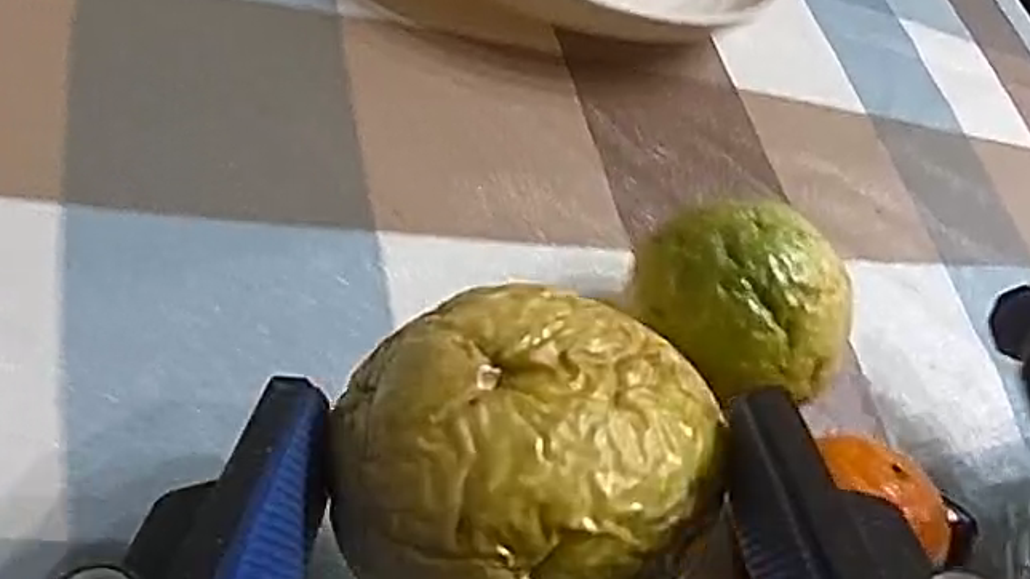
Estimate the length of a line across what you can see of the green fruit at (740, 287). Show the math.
True size ≈ 4.6 cm
Opposite edges: (668, 217), (833, 376)
Size in pixels = √((833 - 668)² + (376 - 217)²) = 229 px
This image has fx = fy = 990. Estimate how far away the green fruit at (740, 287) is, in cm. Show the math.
Distance from the camera = focal length · true size / size in pixels = 990 · 4.6 / 229 = 19.9 cm
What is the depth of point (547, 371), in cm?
11.1
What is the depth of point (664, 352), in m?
0.12
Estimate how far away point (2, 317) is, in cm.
15.0
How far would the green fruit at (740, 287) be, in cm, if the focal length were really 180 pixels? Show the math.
Distance from the camera = focal length · true size / size in pixels = 180 · 4.6 / 229 = 3.6 cm
